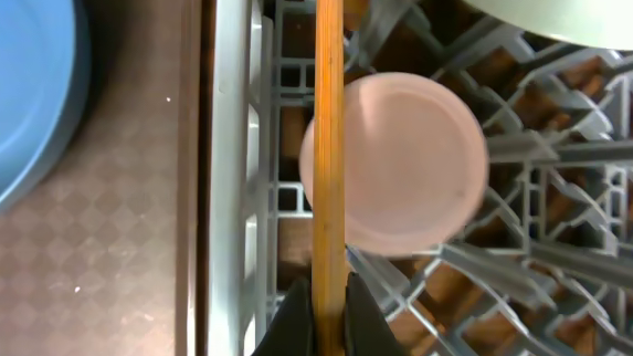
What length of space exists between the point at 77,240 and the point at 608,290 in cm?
30.3

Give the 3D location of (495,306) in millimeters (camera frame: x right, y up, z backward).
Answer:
(103, -74, -205)

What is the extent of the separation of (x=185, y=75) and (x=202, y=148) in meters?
0.043

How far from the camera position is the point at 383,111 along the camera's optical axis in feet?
0.343

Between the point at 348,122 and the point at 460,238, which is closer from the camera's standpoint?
the point at 348,122

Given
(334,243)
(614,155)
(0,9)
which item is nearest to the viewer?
(334,243)

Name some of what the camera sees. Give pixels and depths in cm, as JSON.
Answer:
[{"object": "wooden chopstick", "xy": [329, 144], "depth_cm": 8.4}, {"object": "pink cup", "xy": [401, 160], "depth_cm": 10.5}, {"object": "mint-green bowl", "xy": [567, 6], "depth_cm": 12.4}]

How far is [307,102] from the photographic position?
200 mm

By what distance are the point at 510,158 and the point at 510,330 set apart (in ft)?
0.438

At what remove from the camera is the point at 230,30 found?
109 mm

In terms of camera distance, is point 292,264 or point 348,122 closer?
point 348,122

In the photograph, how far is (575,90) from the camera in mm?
211

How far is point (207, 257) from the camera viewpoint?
20.2cm

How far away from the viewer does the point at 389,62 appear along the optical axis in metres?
0.208

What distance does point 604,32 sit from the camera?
0.413 feet

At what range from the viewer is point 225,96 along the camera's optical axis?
0.357 feet

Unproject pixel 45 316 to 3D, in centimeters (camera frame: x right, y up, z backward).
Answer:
(-15.1, -7.7, -20.0)

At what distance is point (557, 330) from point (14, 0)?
35.7 centimetres
